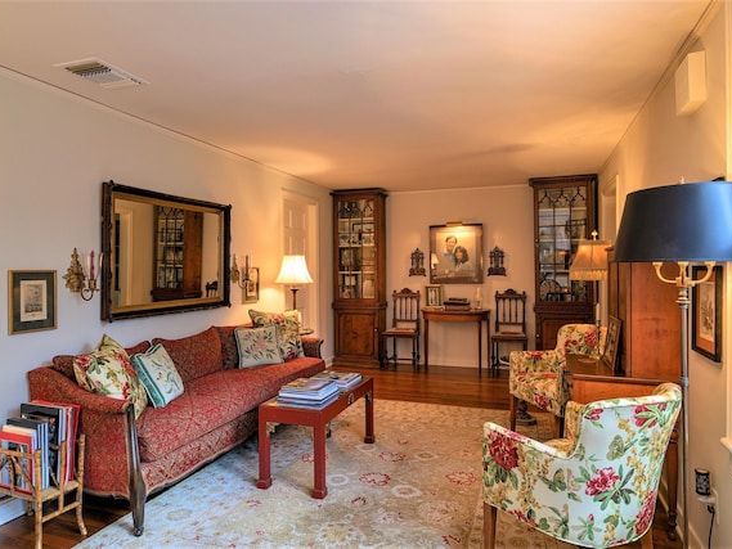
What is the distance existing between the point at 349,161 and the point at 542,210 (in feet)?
8.94

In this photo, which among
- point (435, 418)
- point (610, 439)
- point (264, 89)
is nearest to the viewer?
point (610, 439)

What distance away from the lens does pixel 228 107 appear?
10.8 feet

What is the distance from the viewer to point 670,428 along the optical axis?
176cm

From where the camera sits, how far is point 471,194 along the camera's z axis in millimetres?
6482

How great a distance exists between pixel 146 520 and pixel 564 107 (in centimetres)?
369

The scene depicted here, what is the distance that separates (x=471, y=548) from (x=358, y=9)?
99.7 inches

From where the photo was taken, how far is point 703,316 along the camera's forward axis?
6.92 feet

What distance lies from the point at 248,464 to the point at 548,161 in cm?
411

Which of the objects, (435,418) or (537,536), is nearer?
(537,536)

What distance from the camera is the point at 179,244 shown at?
4008 millimetres

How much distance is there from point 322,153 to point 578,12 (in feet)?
9.38

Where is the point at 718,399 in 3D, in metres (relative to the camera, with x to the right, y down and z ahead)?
(1.48, 0.52, 1.91)

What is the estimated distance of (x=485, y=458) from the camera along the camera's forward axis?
2.02 meters

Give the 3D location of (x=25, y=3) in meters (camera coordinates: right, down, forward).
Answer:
(-1.46, -1.16, 2.03)

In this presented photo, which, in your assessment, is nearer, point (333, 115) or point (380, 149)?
point (333, 115)

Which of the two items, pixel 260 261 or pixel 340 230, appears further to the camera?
pixel 340 230

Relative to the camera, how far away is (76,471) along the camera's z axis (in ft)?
8.31

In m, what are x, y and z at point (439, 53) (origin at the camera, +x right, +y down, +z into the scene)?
(0.39, -1.17, 2.45)

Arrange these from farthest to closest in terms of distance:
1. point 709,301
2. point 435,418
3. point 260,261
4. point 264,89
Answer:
point 260,261
point 435,418
point 264,89
point 709,301

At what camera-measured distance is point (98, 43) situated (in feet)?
7.80

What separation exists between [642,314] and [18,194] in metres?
3.56

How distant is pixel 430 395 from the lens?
4.95 meters
